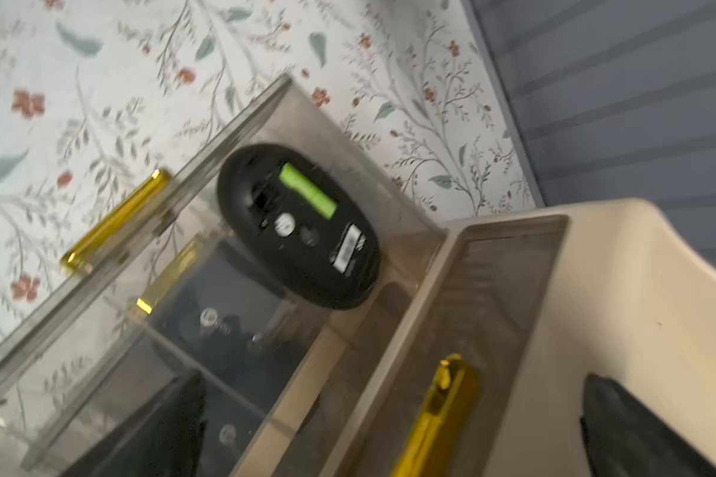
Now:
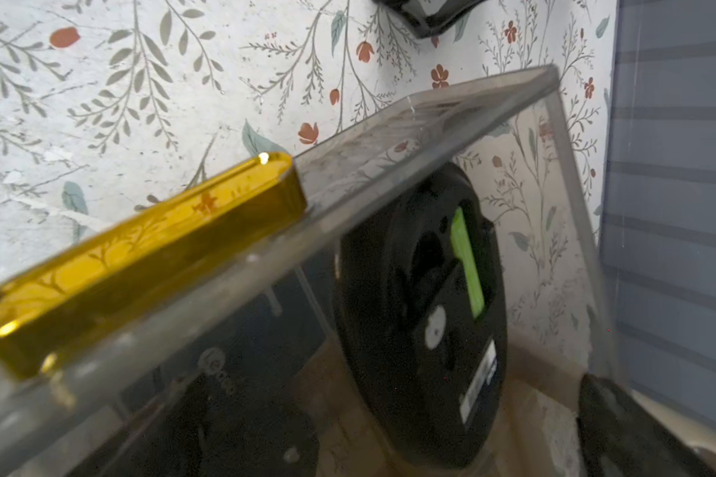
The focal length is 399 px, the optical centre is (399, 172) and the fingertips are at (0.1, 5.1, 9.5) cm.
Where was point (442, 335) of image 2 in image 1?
[294, 227]
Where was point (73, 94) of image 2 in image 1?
[81, 208]
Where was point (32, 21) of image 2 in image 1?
[44, 177]
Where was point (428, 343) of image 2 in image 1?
[282, 233]
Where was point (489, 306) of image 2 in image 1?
[339, 209]
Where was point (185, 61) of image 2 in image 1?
[139, 162]
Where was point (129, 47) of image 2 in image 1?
[102, 168]
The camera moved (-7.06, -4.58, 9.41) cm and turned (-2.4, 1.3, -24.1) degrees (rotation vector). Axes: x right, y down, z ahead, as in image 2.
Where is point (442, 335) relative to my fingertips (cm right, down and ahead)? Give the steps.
Match in image 1: (294, 227)
Lens distortion: small
With the camera's turn undone = (294, 227) rotated by (2.4, -1.3, 24.1) degrees = (275, 161)
Shift in y = 161 - 335 = -174 px
Pixels from centre = 161 - 172 = -11 px
Depth = (focal length × move down - pixels from centre × move ahead) / shift = (399 × (-4.58) - (-11) × 9.41) / (-174) = (-1827.42 - (-103.51)) / (-174) = -1723.91 / (-174) = 9.9 cm
Right of the camera ≈ 1.1 cm
Down from the camera ≈ 3.8 cm
From the fingertips = (right, down, depth) - fingertips = (1.1, 3.8, 9.9) - (0.1, 5.1, 9.5) = (1.0, -1.3, 0.4) cm
Is that point where the fingertips would close? maybe
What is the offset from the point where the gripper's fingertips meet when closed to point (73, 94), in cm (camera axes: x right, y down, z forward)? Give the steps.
Match in image 1: (81, 208)
Lens distortion: small, but non-square pixels can throw off triangulation
Depth ≈ 15.3 cm
Right of the camera ≈ -12.5 cm
Down from the camera ≈ -2.8 cm
From the fingertips = (right, down, depth) - fingertips = (-12.5, -2.8, 15.3) - (0.1, 5.1, 9.5) = (-12.6, -7.9, 5.8) cm
Is that point where the fingertips would close? no
